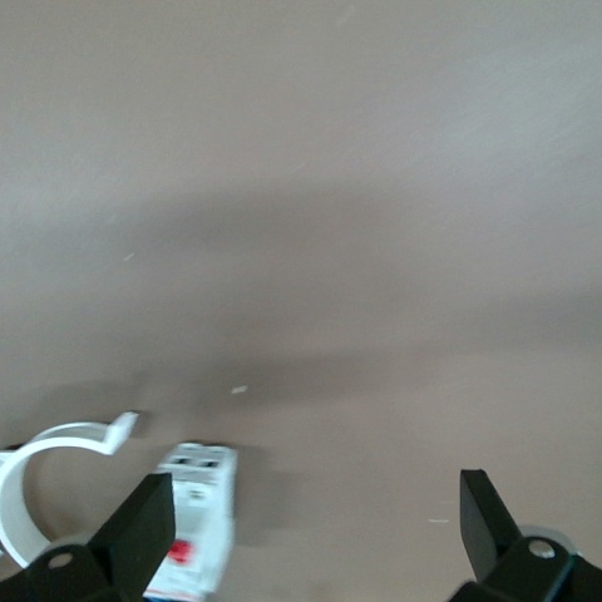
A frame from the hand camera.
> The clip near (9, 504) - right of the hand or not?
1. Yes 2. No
2
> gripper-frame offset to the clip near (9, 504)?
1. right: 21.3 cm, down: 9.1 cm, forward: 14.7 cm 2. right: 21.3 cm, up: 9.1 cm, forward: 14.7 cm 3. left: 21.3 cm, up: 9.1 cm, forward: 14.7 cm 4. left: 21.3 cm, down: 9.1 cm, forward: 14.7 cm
4
